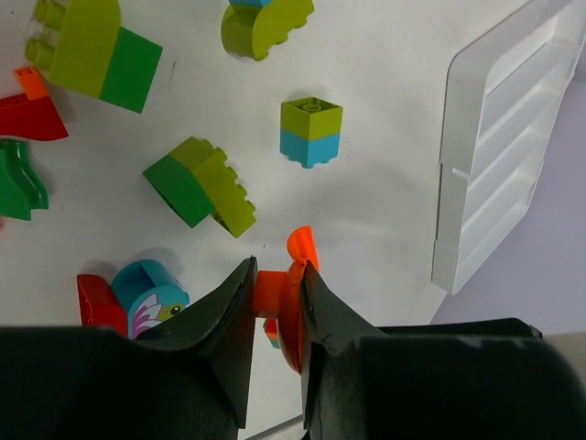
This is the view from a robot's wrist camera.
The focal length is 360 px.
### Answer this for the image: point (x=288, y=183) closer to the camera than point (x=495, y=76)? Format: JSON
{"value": true}

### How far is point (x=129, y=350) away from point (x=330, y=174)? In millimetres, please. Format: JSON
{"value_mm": 304}

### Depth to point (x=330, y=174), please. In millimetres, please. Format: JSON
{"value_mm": 328}

